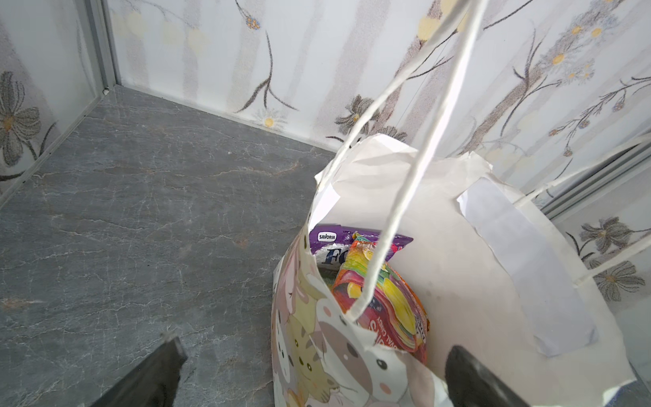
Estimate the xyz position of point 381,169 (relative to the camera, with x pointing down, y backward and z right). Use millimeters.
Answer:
(-27, -234, 48)

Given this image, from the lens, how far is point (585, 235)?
0.782m

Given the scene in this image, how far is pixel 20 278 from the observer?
0.876 ft

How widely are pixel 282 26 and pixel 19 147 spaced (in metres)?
0.436

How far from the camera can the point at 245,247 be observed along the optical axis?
0.392m

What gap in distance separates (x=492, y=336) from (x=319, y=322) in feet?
0.654

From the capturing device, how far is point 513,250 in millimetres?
249

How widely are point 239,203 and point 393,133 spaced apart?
1.338ft

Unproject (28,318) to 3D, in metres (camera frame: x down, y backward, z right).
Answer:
(0.107, -0.252, -0.298)

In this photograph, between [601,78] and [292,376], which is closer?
[292,376]

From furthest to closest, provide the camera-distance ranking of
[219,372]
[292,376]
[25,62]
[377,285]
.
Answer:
[25,62] > [219,372] > [377,285] > [292,376]

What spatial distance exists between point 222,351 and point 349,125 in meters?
0.494

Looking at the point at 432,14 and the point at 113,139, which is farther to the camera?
the point at 432,14

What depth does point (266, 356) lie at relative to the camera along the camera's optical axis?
1.044ft

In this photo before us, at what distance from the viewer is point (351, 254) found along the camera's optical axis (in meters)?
0.271

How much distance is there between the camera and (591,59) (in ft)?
1.854

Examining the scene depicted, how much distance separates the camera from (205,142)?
48.2cm

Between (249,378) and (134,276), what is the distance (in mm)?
179

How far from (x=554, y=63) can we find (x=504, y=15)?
6.59 inches

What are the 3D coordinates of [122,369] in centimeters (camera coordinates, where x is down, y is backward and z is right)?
(15.7, -25.9, -20.6)

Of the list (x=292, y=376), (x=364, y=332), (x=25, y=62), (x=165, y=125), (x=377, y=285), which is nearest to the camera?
(x=364, y=332)

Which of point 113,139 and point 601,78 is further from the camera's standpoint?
point 601,78

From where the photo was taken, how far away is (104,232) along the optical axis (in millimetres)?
326
